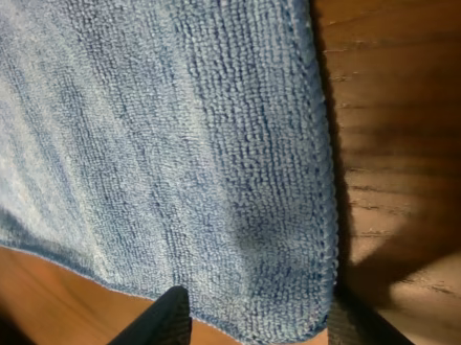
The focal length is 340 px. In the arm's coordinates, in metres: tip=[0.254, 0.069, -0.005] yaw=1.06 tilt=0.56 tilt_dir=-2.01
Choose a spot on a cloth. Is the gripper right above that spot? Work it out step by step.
Cloth: pixel (128, 158)
Where the gripper would land: (274, 288)
Offset right in the picture ≈ -0.062 m
Offset up in the picture ≈ 0.028 m
Picture right, in the arm's axes = (cos(yaw), sin(yaw)) = (cos(1.06), sin(1.06)) = (0.489, 0.872)
Picture up, in the arm's axes = (-sin(yaw), cos(yaw)) = (-0.872, 0.489)
Move = offset right × picture right + offset up × picture up = -0.062 × (0.489, 0.872) + 0.028 × (-0.872, 0.489) = (-0.055, -0.040) m
New position = tip + move = (0.254, 0.069) + (-0.055, -0.040) = (0.199, 0.029) m
Length of the move = √((-0.055)² + (-0.040)²) = 0.068 m
Lined up (within 0.02 m)? 0.068 ≥ 0.02, so no
